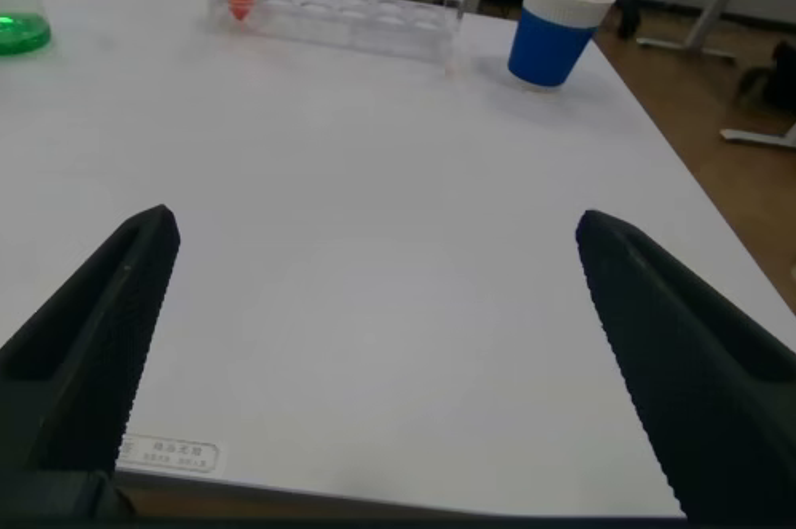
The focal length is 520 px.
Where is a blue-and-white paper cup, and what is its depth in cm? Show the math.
Pixel: (568, 2)
Opposite edges: (521, 22), (589, 38)
Size in pixels = √((589 - 521)² + (38 - 22)²) = 70 px
True size ≈ 6.2 cm
Distance from the camera = focal length · true size / size in pixels = 520 · 6.2 / 70 = 46.1 cm
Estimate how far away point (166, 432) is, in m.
0.220
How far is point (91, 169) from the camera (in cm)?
33.7
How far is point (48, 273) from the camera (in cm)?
27.3
